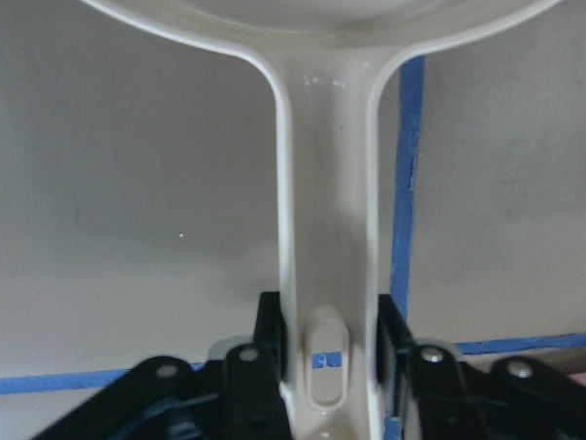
Say how far point (204, 409) is from point (221, 7). Give it in cm. 13.5
Can you tell if point (221, 7) is more than 31 cm away from the camera? Answer yes or no. No.
What's the 3D distance point (574, 241) to point (471, 396)? Give it in cm. 16.6
Given 31 cm, is point (185, 70) nearer the camera than that? Answer yes or no. Yes.
Determine whether point (574, 241) is located at a distance greater than 10 cm from the camera. Answer yes or no. Yes.
How far away does point (70, 118) sit from the point where this was shot? Give it in cm. 18.6
Can you measure point (185, 70) to point (440, 433)? Give it in cm. 16.2
How far is point (440, 433) from where the picture was taken? Give it in cm. 8.2
